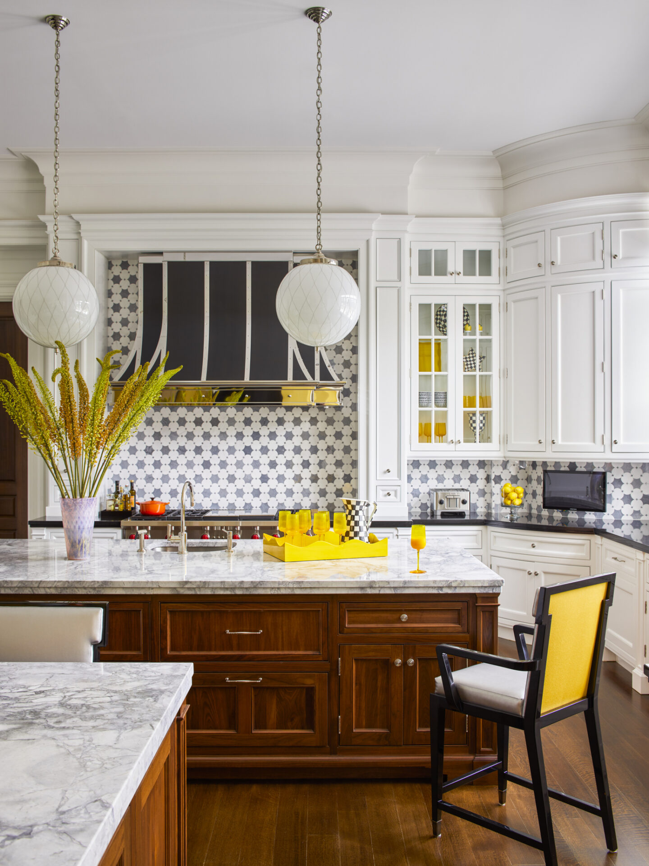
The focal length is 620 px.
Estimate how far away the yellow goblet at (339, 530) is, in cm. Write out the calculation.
Edge pixels: (339, 512), (339, 543)
Actual size ~ 13.7 cm
Apparent size = 543 - 512 = 31 px
Depth = focal length * actual size / apparent size = 620 * 13.7 / 31 = 274.0 cm
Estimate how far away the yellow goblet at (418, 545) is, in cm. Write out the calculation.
Edge pixels: (418, 524), (418, 573)
Actual size ~ 19.6 cm
Apparent size = 573 - 524 = 49 px
Depth = focal length * actual size / apparent size = 620 * 19.6 / 49 = 248.0 cm
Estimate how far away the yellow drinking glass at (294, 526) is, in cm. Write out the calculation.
Edge pixels: (294, 512), (295, 545)
Actual size ~ 14.6 cm
Apparent size = sqrt((295 - 294)**2 + (545 - 512)**2) = 33 px
Depth = focal length * actual size / apparent size = 620 * 14.6 / 33 = 274.3 cm
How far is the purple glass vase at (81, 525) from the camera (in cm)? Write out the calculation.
Edge pixels: (78, 498), (79, 560)
Actual size ~ 26.4 cm
Apparent size = sqrt((79 - 78)**2 + (560 - 498)**2) = 62 px
Depth = focal length * actual size / apparent size = 620 * 26.4 / 62 = 264.0 cm
